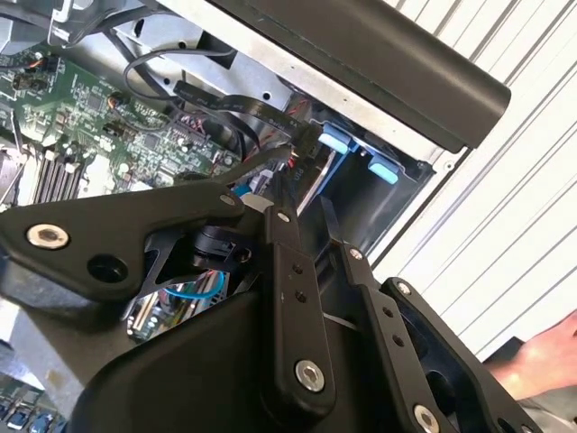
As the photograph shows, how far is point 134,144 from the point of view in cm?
34.1

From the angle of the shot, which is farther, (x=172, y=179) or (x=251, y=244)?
(x=172, y=179)

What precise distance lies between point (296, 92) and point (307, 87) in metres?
0.063

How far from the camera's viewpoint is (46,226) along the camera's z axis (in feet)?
0.228

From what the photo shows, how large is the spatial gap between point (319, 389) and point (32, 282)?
0.054m

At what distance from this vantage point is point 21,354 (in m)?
0.066

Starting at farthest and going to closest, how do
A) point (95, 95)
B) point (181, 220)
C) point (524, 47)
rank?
1. point (95, 95)
2. point (524, 47)
3. point (181, 220)

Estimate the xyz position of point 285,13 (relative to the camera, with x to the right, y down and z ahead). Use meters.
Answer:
(-0.001, -0.086, 0.152)

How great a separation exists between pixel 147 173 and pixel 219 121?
0.093 m

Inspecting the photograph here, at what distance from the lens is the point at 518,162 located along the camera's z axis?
32.9 cm

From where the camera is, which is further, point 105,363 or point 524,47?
point 524,47

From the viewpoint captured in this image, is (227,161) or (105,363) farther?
(227,161)

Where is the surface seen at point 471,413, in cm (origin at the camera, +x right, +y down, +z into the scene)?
(4.3, 4.7, 8.3)

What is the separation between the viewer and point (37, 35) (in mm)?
250

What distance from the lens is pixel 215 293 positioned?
290 millimetres

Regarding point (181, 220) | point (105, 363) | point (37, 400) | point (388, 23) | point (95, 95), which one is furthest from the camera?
point (37, 400)

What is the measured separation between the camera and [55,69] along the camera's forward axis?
0.319 meters

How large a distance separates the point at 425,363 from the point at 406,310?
0.016 metres

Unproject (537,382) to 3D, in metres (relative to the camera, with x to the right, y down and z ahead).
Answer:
(0.386, 0.258, 0.544)

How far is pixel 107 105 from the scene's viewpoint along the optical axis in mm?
328

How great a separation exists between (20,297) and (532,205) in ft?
1.323

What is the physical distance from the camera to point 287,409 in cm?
6.0

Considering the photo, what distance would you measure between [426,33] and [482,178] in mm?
223
